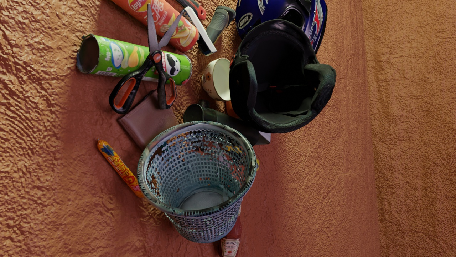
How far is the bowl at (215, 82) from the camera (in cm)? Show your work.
Edges: (219, 58), (220, 101)
Real size across the line of sight ≈ 11.4 cm
Apparent size = √((220 − 219)² + (101 − 58)²) = 43 px
Focal length ≈ 330 px
Distance from the camera = focal length × real size / apparent size = 330 × 11.4 / 43 = 87.5 cm
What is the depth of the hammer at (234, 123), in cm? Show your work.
Edges: (184, 112), (267, 140)
Real size across the line of sight ≈ 25.0 cm
Apparent size = √((267 − 184)² + (140 − 112)²) = 88 px
Distance from the camera = focal length × real size / apparent size = 330 × 25.0 / 88 = 93.8 cm
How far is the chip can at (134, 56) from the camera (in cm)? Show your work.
Edges: (77, 52), (191, 66)
Real size across the line of sight ≈ 23.1 cm
Apparent size = √((191 − 77)² + (66 − 52)²) = 115 px
Distance from the camera = focal length × real size / apparent size = 330 × 23.1 / 115 = 66.3 cm
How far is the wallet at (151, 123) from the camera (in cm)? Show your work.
Edges: (131, 139), (170, 108)
Real size across the line of sight ≈ 10.5 cm
Apparent size = √((170 − 131)² + (139 − 108)²) = 50 px
Distance from the camera = focal length × real size / apparent size = 330 × 10.5 / 50 = 69.3 cm
